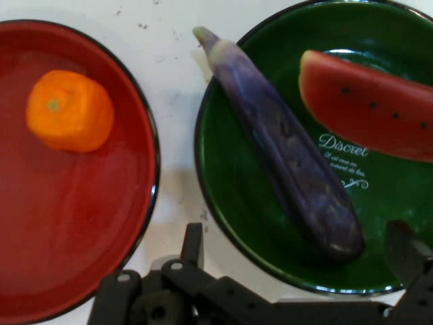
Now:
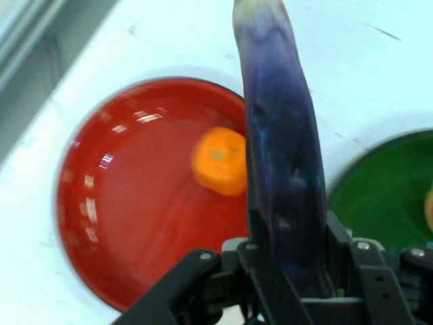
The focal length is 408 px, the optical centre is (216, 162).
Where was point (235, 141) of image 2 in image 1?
[72, 82]
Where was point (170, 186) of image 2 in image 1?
[21, 159]
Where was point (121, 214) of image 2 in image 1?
out of view
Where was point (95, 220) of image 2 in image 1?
out of view
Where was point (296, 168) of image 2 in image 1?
moved
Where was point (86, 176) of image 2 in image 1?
out of view
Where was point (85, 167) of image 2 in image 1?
out of view
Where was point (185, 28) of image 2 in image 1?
out of view
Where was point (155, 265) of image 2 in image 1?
[29, 256]
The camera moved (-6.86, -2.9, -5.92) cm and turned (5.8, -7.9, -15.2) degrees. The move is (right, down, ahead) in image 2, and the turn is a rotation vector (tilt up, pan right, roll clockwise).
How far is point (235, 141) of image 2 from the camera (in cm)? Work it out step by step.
Same point in image 1: (72, 82)
Lens distortion: small
With the camera's turn undone = (72, 82) rotated by (-5.8, 7.9, 15.2) degrees = (153, 100)
Disparity in x = 153 - 235 = -82 px
Pixels from centre = 153 - 216 = -63 px
Depth = (focal length · move right - pixels from centre · move ahead) / disparity = (408 · (-6.86) - (-63) · (-5.92)) / (-82) = (-2798.88 - 372.96) / (-82) = -3171.84 / (-82) = 38.7 cm
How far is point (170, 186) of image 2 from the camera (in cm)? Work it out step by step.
Same point in image 1: (21, 159)
Lens distortion: small
With the camera's turn undone = (21, 159) rotated by (-5.8, 7.9, 15.2) degrees = (88, 158)
Disparity in x = 88 - 170 = -82 px
Pixels from centre = 88 - 216 = -128 px
Depth = (focal length · move right - pixels from centre · move ahead) / disparity = (408 · (-6.86) - (-128) · (-5.92)) / (-82) = (-2798.88 - 757.76) / (-82) = -3556.64 / (-82) = 43.4 cm
